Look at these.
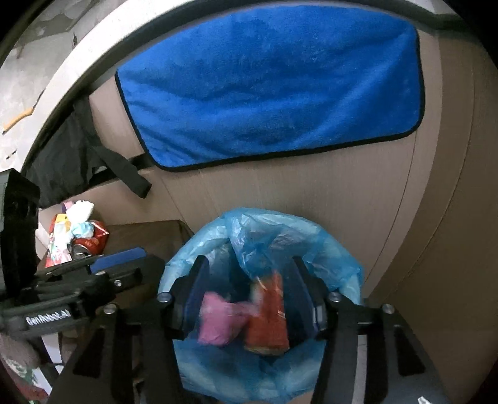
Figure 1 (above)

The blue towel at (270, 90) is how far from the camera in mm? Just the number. 155
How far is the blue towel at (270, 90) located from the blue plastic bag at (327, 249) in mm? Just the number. 170
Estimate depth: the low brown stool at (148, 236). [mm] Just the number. 299
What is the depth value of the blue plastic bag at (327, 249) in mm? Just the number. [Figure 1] 189
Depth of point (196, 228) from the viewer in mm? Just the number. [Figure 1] 321
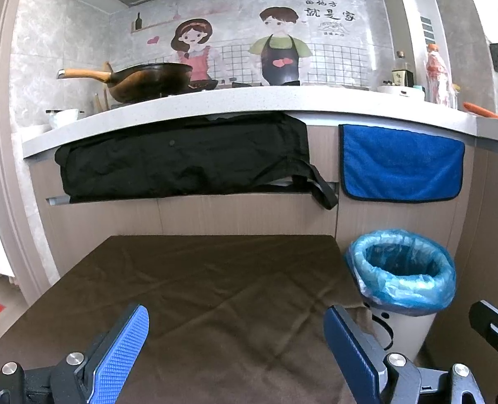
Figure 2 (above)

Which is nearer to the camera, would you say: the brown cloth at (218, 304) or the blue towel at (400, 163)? brown cloth
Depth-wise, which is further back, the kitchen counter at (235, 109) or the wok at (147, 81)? wok
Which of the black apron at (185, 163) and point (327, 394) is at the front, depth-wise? point (327, 394)
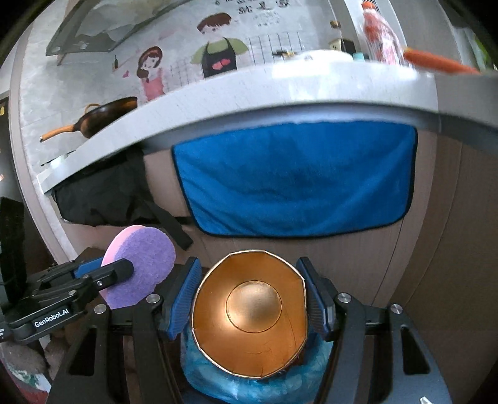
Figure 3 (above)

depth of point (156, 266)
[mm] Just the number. 179
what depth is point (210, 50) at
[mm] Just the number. 610
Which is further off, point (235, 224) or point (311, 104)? point (235, 224)
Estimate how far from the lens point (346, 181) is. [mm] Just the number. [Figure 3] 223
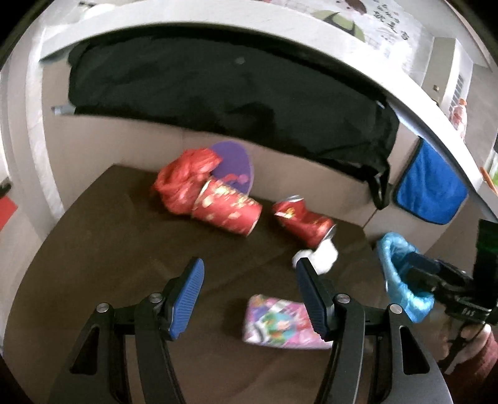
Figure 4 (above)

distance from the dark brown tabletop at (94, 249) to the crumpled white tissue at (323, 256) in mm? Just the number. 319
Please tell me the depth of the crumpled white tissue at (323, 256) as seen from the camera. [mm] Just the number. 255
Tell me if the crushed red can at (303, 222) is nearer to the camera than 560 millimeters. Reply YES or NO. YES
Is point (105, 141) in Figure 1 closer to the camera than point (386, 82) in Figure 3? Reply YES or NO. NO
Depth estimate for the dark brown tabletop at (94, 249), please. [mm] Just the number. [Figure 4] 186
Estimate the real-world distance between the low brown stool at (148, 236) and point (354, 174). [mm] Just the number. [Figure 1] 331
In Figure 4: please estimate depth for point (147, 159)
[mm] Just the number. 338
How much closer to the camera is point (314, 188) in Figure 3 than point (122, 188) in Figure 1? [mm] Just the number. 47
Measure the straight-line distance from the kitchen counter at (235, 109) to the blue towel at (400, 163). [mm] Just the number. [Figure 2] 384
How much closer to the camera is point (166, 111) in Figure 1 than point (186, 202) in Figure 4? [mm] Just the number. 67
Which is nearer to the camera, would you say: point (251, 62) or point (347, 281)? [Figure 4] point (251, 62)
